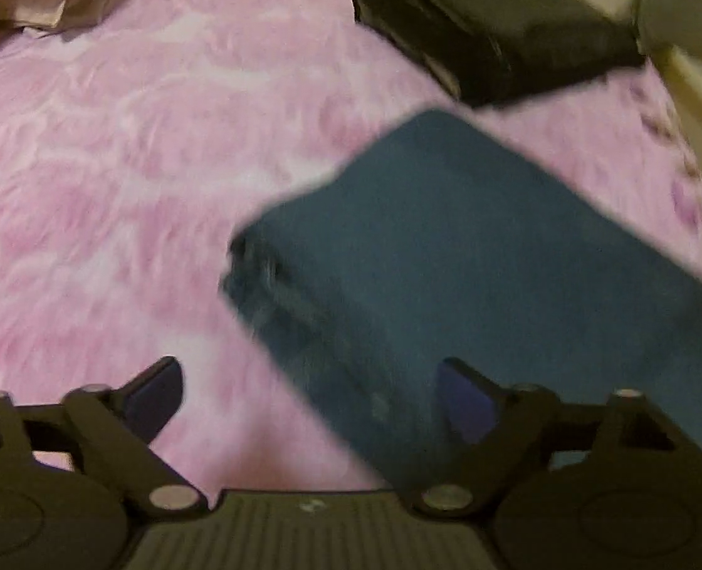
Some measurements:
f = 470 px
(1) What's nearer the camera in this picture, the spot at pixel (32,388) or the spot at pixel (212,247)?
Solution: the spot at pixel (32,388)
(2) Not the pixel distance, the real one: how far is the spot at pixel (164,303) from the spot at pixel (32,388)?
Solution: 9.1 centimeters
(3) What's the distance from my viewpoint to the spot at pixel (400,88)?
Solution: 38.2 centimeters
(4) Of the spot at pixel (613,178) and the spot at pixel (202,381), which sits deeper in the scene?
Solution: the spot at pixel (613,178)
